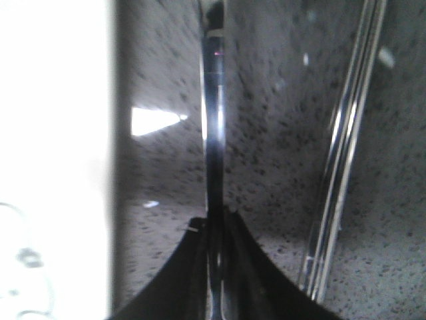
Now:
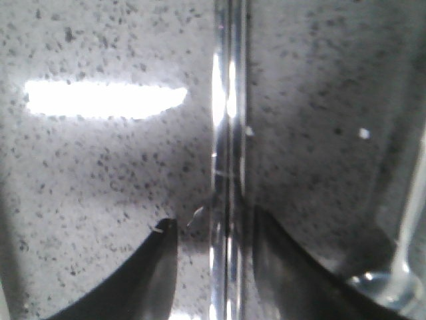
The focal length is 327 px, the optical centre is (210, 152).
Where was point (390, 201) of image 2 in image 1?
out of view
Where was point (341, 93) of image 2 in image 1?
[416, 205]
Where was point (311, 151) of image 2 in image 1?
[386, 247]
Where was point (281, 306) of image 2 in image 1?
on the gripper
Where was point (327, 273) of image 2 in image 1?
on the gripper
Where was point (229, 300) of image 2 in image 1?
out of view
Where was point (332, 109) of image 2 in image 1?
[407, 217]
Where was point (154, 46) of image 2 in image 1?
[273, 157]
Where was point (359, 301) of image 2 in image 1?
on the gripper
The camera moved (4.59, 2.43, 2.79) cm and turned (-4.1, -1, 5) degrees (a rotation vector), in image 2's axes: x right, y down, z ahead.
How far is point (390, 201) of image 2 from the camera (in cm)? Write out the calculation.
In image 1: out of view, so can't triangulate
Depth by eye ≈ 12.2 cm
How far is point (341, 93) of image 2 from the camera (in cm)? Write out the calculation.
In image 1: (416, 205)
Lens distortion: small
Corrected for the turn = (416, 205) rotated by (4.1, 1, -5) degrees = (425, 163)
Disparity in x = 425 - 341 = 84 px
Pixels from centre = 425 - 210 = 215 px
Depth = (focal length · move right - pixels from centre · move ahead) / disparity = (327 · 4.59 - 215 · 2.79) / 84 = (1500.93 - 599.85) / 84 = 901.08 / 84 = 10.7 cm
